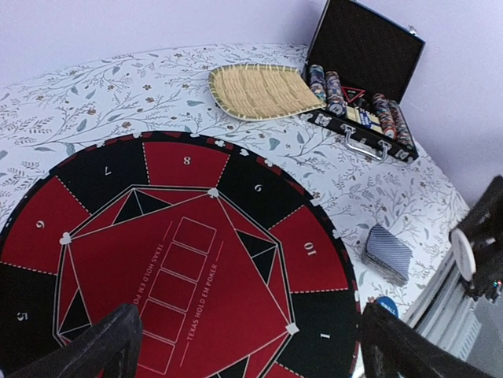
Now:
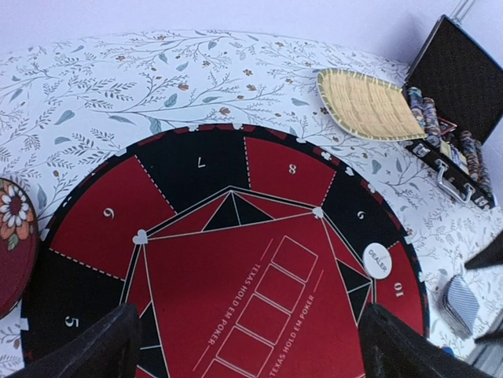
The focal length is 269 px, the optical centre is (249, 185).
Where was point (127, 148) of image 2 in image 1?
[50, 171]
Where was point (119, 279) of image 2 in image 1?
[52, 274]
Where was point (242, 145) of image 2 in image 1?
[141, 149]
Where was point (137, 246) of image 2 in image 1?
[63, 246]
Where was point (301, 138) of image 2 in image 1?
[195, 133]
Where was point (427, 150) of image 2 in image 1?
[329, 118]
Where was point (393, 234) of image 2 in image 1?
[296, 199]
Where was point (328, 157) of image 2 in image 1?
[222, 144]
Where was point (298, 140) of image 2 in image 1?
[192, 135]
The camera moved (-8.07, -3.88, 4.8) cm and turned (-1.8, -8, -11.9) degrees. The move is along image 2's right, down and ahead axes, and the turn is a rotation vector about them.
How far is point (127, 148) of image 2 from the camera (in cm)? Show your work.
In image 1: (50, 171)
Lens distortion: too large to triangulate
Estimated depth ≈ 28.9 cm
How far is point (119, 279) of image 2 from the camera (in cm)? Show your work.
In image 1: (52, 274)
Lens distortion: too large to triangulate
Estimated depth ≈ 22.0 cm
